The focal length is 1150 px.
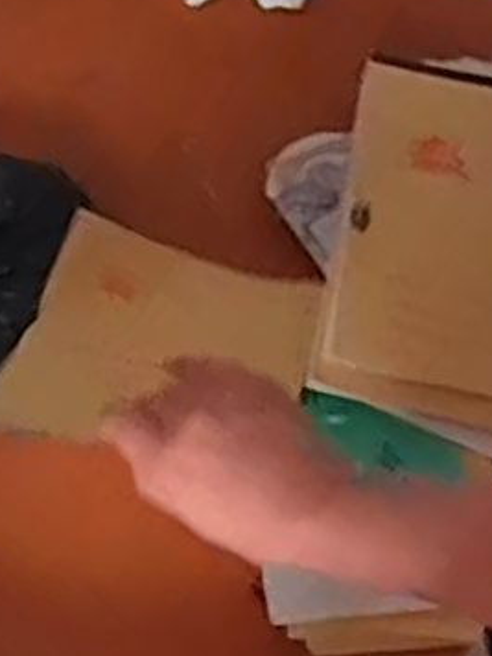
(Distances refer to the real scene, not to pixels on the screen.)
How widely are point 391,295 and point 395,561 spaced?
0.259m

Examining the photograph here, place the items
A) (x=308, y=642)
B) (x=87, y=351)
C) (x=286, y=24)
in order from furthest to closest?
(x=286, y=24)
(x=87, y=351)
(x=308, y=642)

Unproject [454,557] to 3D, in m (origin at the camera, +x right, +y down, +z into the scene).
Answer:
(0.087, 0.096, 0.503)

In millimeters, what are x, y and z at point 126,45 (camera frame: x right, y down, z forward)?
(-92, -219, 880)

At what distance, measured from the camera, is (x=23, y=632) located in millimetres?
657

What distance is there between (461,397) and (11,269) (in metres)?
0.285

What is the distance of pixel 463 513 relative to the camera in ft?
1.689

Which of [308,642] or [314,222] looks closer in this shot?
[308,642]

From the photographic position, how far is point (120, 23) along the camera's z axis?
875 millimetres

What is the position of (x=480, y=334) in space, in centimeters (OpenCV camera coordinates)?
(14.4, 0.3, 73.3)

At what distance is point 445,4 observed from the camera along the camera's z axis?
2.802ft

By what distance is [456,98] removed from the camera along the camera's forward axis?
80.0 centimetres

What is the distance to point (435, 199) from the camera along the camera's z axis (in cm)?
76.4

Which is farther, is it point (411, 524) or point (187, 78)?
point (187, 78)

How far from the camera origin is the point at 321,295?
2.397 feet

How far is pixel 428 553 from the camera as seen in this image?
0.506 m

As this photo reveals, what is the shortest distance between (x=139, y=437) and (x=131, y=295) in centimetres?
21.3

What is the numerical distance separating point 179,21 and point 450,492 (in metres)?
0.485

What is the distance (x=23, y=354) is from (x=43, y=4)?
1.055 ft

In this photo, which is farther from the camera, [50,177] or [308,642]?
[50,177]

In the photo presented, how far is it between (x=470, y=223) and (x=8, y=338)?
30.7 cm

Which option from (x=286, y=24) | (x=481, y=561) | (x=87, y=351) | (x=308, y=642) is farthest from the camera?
(x=286, y=24)

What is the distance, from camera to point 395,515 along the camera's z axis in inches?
20.35
